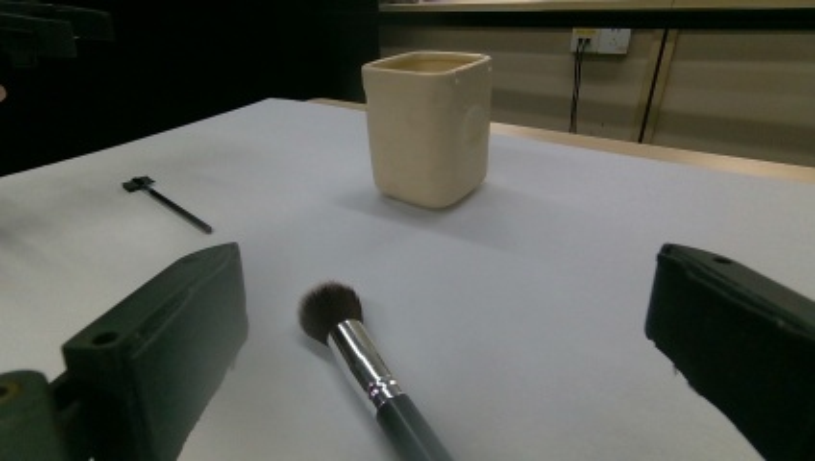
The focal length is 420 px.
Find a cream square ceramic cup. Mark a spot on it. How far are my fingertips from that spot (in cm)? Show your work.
Where the fingertips would meet: pixel (439, 253), depth: about 11.2 cm
Cream square ceramic cup: pixel (429, 87), depth: about 28.3 cm
Forward = object depth - fingertip depth = 28.3 - 11.2 = 17.1 cm
Right of the fingertips: about 0.7 cm
Down from the fingertips: about -10.3 cm
Distance = sqrt(forward^2 + right^2 + down^2) = sqrt(17.1^2 + 0.7^2 + (-10.3)^2) = 20.0 cm
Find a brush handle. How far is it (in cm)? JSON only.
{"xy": [400, 419], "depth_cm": 16.5}
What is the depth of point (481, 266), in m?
0.274
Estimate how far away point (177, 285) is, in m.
0.070
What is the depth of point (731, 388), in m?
0.071
